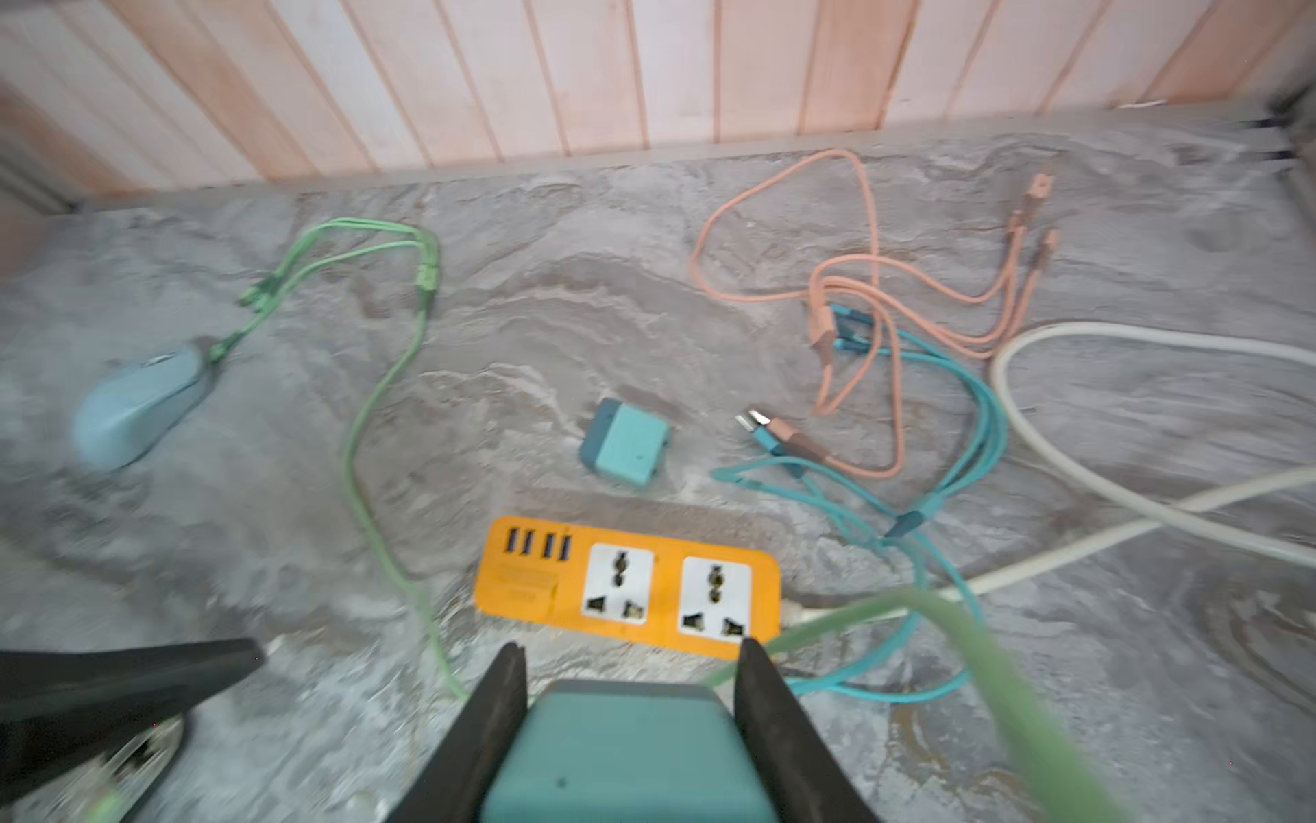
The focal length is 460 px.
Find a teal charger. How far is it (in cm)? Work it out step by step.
Position in the image: (628, 435)
Endpoints: (589, 428), (660, 459)
Apparent size = √((660 - 589)² + (459 - 428)²) = 77 px
Real size ≈ 4.7 cm
Depth = focal length · real size / apparent size = 460 · 4.7 / 77 = 28.1 cm
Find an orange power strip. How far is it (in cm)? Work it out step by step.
Position in the image: (683, 595)
Endpoints: (480, 566), (779, 610)
Apparent size = √((779 - 480)² + (610 - 566)²) = 302 px
Real size ≈ 16.1 cm
Depth = focal length · real size / apparent size = 460 · 16.1 / 302 = 24.5 cm
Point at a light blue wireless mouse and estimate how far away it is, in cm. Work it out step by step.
Position in the image: (144, 398)
Endpoints: (114, 374), (167, 430)
Apparent size = √((167 - 114)² + (430 - 374)²) = 77 px
Real size ≈ 6.1 cm
Depth = focal length · real size / apparent size = 460 · 6.1 / 77 = 36.4 cm
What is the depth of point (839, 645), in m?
0.241
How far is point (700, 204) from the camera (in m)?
0.381
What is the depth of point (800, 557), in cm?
26.1
